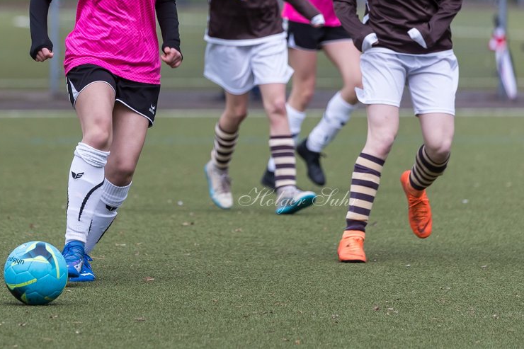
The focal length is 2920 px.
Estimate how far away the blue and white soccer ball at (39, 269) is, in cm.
1234.4
